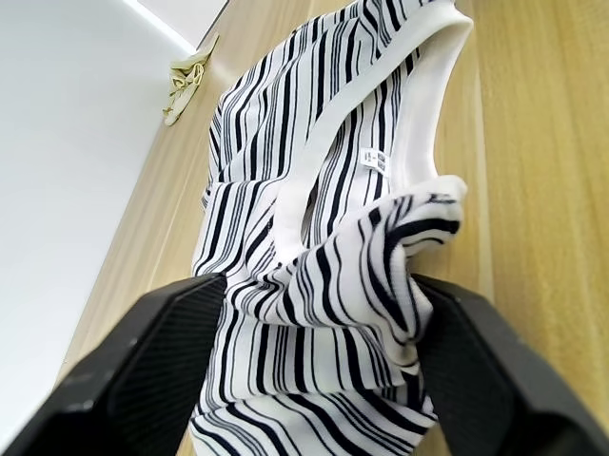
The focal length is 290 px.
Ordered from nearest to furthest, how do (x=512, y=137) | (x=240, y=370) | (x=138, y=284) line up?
(x=512, y=137) → (x=240, y=370) → (x=138, y=284)

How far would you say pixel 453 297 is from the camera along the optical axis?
0.226 feet

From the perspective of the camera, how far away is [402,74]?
16.4cm

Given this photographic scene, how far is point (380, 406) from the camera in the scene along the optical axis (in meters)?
0.111

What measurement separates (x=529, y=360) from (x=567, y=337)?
0.051m

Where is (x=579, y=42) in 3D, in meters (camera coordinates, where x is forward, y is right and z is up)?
(0.113, 0.108, 0.084)

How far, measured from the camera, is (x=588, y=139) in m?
0.100

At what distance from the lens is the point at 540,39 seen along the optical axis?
0.125 m

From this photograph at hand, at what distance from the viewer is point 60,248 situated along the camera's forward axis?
0.662 m

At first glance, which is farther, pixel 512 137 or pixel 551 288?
pixel 512 137

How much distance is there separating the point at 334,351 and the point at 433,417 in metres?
0.043

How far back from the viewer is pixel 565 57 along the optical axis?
0.376ft

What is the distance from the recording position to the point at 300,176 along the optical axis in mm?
173

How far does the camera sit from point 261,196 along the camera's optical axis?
0.666 feet

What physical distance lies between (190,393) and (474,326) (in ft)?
0.236

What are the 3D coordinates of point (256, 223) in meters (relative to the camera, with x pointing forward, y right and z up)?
(0.196, -0.037, 0.017)

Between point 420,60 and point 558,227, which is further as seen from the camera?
point 420,60

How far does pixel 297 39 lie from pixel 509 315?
0.257m

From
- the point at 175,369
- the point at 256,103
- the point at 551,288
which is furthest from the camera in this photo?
the point at 256,103

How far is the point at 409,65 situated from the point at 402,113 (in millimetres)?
32

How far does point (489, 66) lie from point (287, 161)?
12.4cm

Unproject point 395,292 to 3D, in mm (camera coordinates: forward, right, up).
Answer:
(71, 21, -11)

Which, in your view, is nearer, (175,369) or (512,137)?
(175,369)
